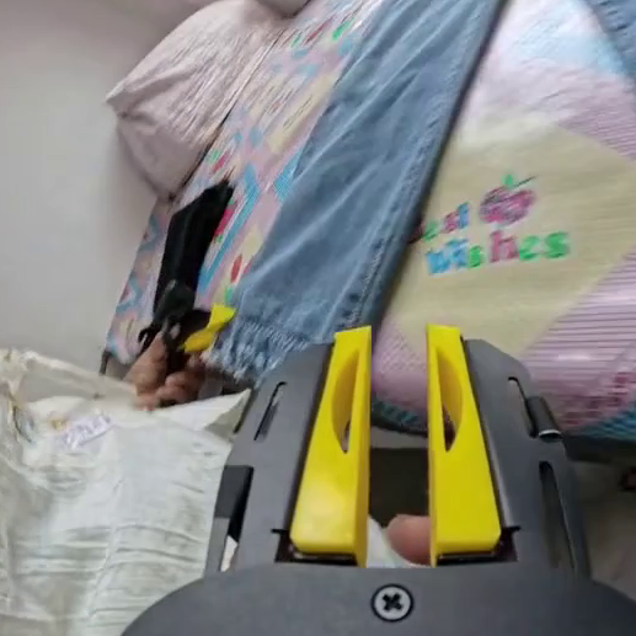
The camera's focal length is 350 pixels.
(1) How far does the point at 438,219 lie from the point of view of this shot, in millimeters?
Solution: 227 millimeters
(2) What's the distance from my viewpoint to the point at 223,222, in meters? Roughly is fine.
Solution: 0.69 meters
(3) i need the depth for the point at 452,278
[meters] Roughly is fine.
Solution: 0.20 meters
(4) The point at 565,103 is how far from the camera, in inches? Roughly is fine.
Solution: 6 inches
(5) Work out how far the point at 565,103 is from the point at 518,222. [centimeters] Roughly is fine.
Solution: 9 centimeters
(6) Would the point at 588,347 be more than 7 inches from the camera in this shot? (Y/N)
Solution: N
